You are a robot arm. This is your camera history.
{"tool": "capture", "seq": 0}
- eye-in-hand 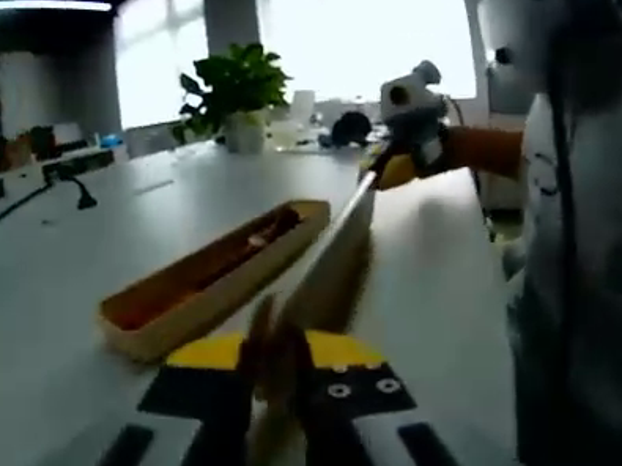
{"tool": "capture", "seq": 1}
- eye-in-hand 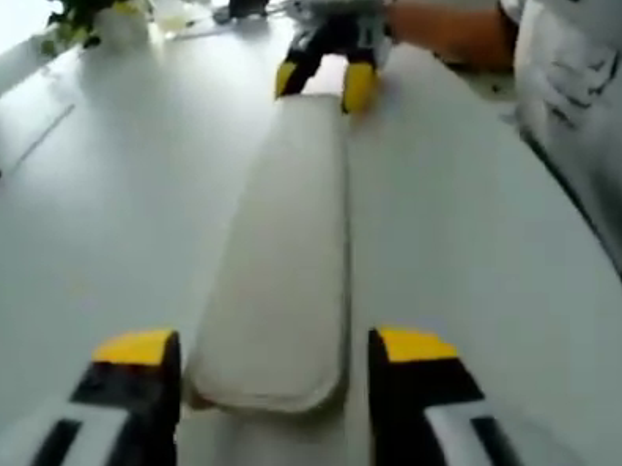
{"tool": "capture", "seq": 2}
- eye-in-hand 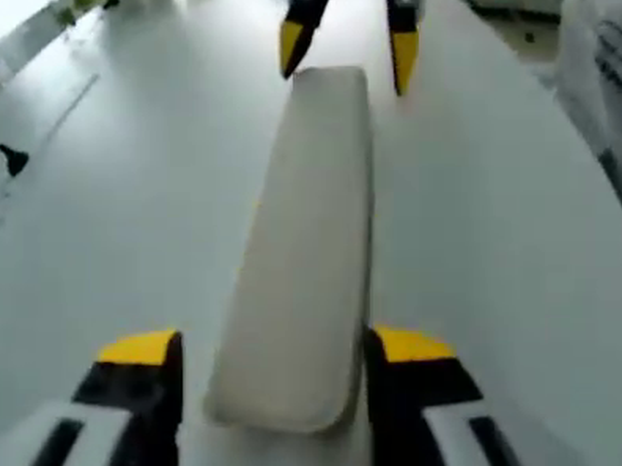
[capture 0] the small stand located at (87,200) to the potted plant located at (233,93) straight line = 66cm
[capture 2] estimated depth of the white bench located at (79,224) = 22cm
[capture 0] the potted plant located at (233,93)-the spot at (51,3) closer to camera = The potted plant located at (233,93)
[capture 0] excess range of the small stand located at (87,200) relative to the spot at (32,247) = 17cm
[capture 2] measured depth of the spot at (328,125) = 19cm
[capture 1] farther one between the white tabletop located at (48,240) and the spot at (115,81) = The spot at (115,81)
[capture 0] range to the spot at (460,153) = 39cm
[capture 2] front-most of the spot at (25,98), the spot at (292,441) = The spot at (292,441)
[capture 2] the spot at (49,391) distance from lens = 14cm
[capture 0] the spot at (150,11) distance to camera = 284cm
